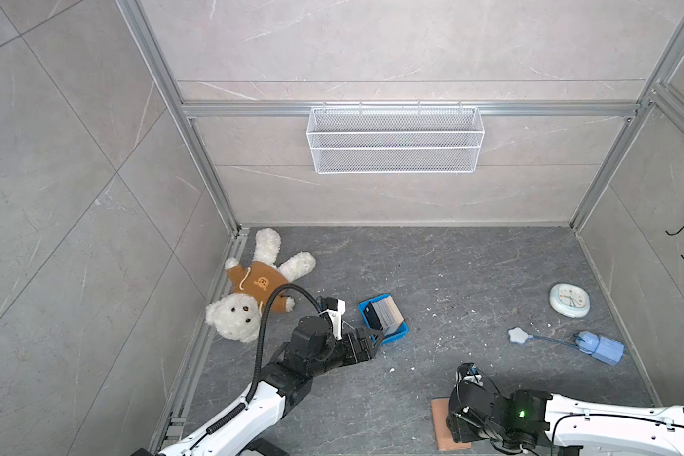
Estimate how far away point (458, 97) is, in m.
0.932
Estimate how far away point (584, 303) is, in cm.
100.6
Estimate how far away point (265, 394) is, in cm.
57.0
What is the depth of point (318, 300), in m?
0.758
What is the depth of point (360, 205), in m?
1.200
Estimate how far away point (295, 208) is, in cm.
122.0
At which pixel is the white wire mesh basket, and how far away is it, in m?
(376, 143), 1.025 m
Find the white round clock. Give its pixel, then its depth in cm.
(572, 301), 100.5 cm
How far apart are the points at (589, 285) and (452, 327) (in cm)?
45.3
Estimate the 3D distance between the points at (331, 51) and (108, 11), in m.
0.447
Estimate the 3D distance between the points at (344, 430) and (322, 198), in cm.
69.9
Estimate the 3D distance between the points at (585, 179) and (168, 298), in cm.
122.8
